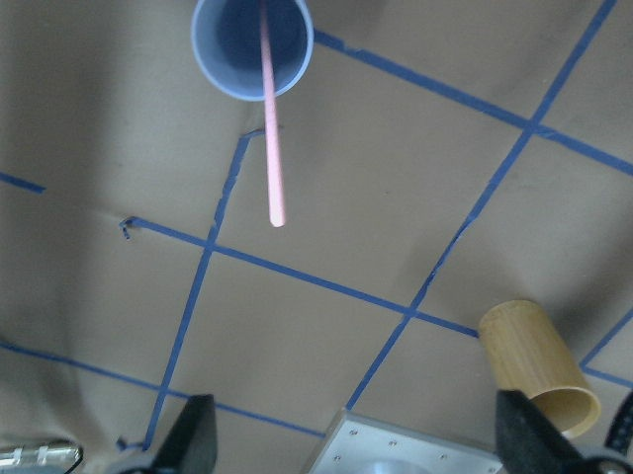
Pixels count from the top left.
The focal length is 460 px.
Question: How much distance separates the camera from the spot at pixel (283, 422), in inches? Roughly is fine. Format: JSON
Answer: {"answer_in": 25}

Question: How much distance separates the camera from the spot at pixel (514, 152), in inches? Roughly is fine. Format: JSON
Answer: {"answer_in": 17}

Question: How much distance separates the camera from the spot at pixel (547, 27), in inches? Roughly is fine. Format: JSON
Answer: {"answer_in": 15}

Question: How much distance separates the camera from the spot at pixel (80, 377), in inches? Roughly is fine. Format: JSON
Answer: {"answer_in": 24}

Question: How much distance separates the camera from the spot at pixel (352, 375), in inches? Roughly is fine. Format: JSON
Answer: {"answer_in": 23}

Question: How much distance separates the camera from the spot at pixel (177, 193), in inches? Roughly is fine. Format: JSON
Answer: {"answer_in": 19}

